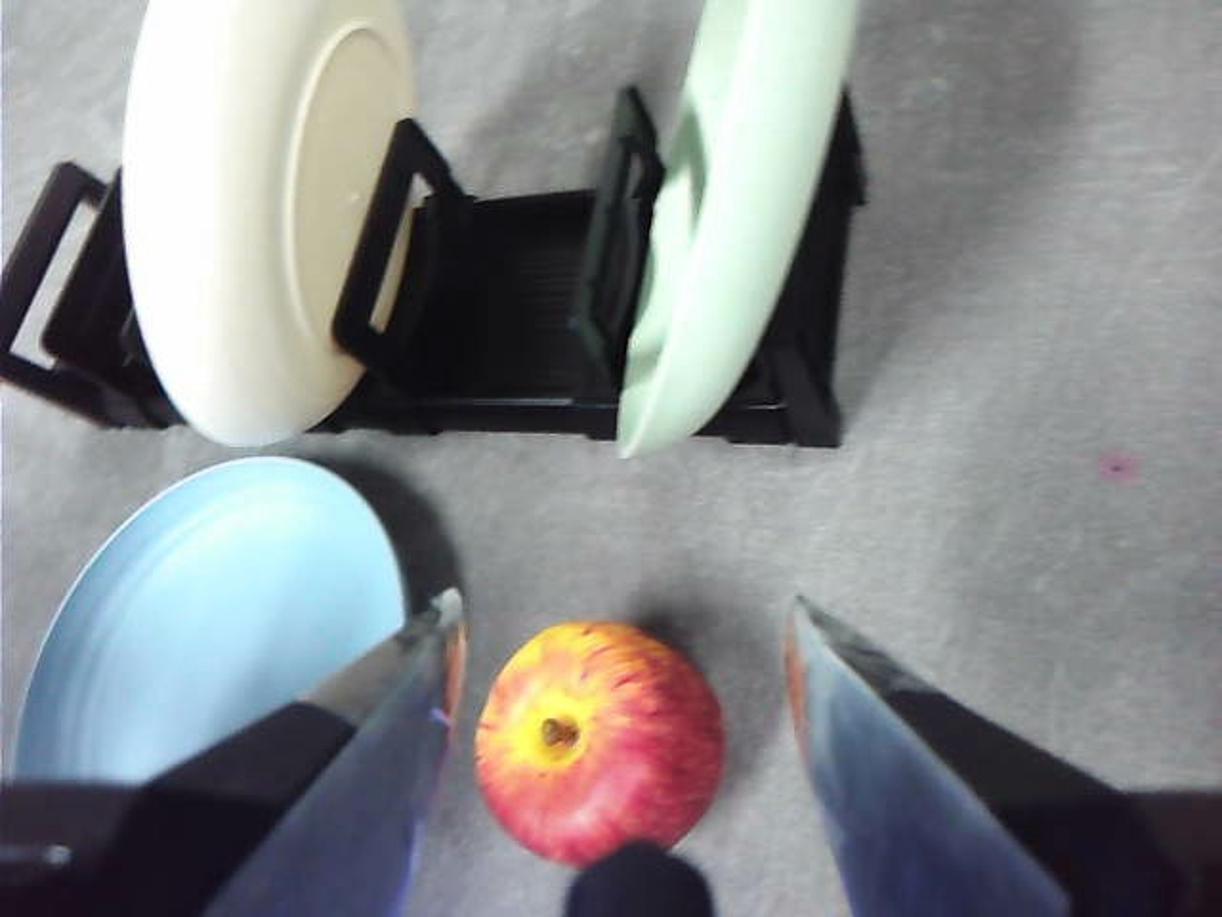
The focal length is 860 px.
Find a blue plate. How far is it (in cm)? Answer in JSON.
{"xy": [252, 581], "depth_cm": 38.4}
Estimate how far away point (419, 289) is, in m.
0.38
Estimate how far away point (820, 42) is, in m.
0.18
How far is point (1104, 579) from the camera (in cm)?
26.3
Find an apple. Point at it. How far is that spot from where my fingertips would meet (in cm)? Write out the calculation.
Where the fingertips would meet: pixel (625, 622), depth: about 13.4 cm
Apple: pixel (600, 736), depth: about 23.9 cm
Forward = object depth - fingertip depth = 23.9 - 13.4 = 10.5 cm
Right of the fingertips: about -0.7 cm
Down from the fingertips: about 5.2 cm
Total distance = sqrt(forward^2 + right^2 + down^2) = sqrt(10.5^2 + (-0.7)^2 + 5.2^2) = 11.7 cm
